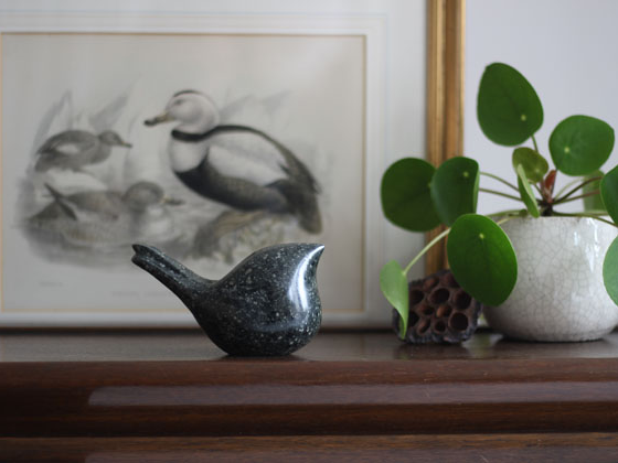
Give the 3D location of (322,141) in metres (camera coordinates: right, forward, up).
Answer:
(0.02, 0.77, 0.11)

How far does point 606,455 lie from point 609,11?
0.56 m

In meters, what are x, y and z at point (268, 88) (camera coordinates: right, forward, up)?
(-0.05, 0.77, 0.18)

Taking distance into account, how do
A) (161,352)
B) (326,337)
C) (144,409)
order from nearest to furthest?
(144,409) < (161,352) < (326,337)

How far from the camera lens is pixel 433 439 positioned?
50 cm

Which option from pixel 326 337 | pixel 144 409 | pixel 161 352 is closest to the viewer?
pixel 144 409

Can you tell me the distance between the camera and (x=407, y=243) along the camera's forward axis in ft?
2.53

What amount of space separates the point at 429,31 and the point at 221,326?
46cm

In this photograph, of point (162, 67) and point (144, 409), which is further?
point (162, 67)

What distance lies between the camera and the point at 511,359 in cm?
51

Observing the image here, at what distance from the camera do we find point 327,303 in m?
0.76

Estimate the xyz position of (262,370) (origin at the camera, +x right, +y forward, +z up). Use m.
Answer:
(-0.04, 0.49, -0.11)

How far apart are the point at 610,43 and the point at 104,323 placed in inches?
28.7

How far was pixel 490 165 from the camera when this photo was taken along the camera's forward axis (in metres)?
0.78

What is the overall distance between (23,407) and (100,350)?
0.39 feet

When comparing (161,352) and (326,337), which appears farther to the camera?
(326,337)

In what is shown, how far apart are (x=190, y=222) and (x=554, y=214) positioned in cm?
42

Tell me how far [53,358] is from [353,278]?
0.36 meters

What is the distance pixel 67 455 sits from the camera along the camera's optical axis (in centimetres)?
50

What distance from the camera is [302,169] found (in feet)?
2.51

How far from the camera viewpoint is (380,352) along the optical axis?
0.58 meters

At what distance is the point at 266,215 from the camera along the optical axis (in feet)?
2.51

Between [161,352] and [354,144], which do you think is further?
[354,144]
